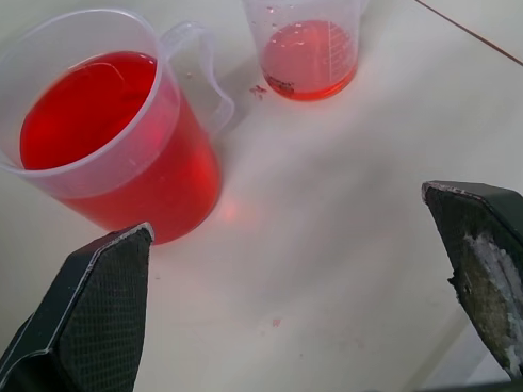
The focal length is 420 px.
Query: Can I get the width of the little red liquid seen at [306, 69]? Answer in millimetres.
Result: 59
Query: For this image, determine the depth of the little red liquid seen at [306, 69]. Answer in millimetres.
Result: 252
